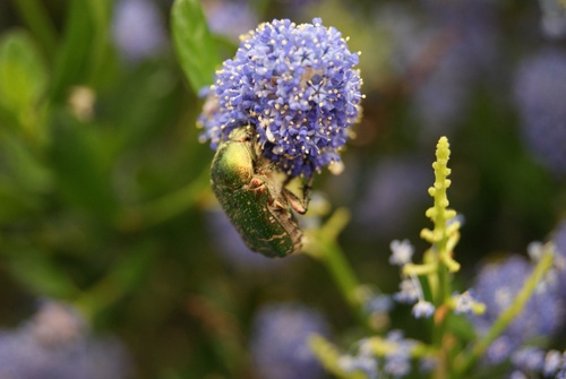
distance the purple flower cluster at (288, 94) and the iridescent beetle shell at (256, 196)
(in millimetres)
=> 13
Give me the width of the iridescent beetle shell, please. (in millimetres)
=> 9
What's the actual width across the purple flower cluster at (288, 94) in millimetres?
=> 20
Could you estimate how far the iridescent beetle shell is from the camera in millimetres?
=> 151
